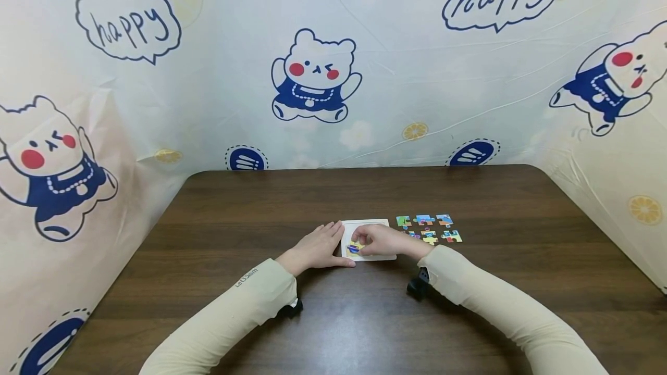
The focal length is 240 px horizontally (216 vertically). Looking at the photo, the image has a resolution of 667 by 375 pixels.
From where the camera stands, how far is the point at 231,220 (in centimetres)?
57.3

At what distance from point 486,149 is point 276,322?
0.68m

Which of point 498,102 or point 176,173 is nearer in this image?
point 498,102

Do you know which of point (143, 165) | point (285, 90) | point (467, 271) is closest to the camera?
point (467, 271)

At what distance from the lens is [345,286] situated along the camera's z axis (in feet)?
1.49

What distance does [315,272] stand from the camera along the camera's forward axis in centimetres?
47.4

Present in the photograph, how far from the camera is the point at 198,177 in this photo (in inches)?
28.44

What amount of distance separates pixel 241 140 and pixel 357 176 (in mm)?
334

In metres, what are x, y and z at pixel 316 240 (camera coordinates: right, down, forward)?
(-0.048, 0.109, 0.453)

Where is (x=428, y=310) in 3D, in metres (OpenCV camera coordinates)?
(0.147, 0.235, 0.420)

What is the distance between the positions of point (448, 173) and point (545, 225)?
10.26 inches

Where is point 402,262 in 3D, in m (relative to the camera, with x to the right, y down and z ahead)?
(0.118, 0.168, 0.488)

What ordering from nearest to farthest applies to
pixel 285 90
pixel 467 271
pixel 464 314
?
pixel 467 271, pixel 464 314, pixel 285 90

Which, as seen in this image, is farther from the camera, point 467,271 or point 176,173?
point 176,173

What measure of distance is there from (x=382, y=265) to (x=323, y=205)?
0.689ft

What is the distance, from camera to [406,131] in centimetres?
61.4

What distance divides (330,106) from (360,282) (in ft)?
1.38

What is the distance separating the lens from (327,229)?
51.7 cm

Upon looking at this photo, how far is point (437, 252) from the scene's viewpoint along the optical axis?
38.4 cm

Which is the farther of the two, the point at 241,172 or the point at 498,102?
the point at 241,172

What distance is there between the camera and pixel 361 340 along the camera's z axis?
0.38 meters

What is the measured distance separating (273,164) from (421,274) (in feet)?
1.67

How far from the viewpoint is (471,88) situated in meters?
0.51
